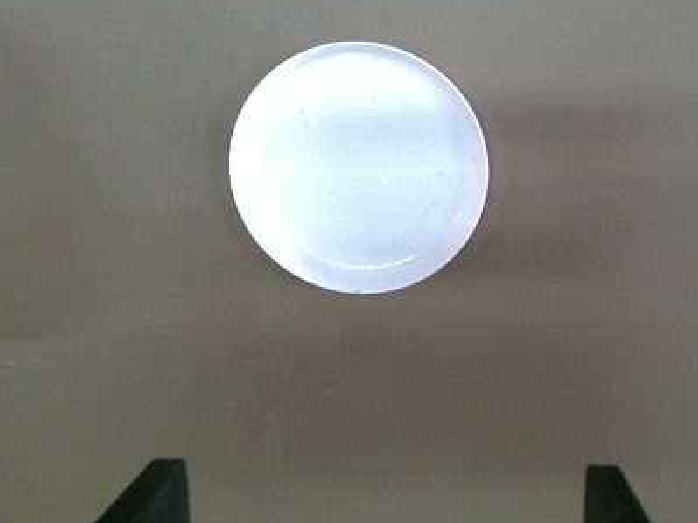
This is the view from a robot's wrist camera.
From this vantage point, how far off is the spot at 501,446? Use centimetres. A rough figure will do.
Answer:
around 58 cm
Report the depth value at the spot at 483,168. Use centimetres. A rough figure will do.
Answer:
around 48 cm
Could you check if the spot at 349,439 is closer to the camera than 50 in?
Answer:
yes
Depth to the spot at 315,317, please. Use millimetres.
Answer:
around 554 mm
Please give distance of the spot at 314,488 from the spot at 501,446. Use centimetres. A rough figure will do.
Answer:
around 17 cm
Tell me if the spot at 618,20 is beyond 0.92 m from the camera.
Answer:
no
